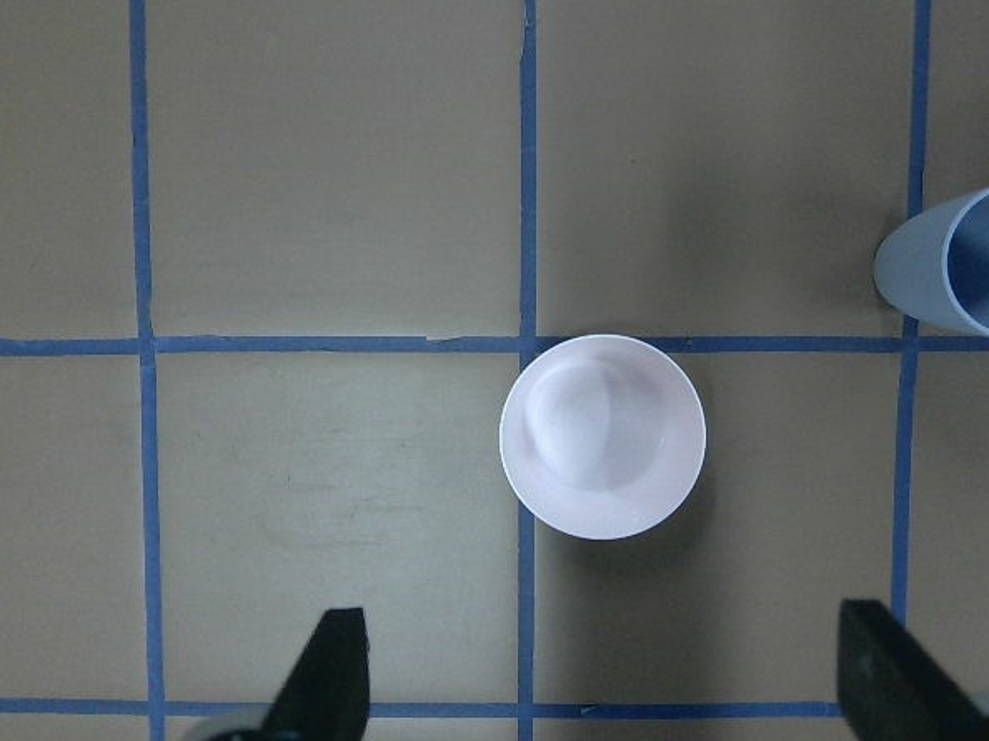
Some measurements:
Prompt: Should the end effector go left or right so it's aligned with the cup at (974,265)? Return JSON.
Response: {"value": "right"}

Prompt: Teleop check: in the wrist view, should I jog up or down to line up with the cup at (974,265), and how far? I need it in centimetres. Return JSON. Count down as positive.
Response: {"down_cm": -7.0}

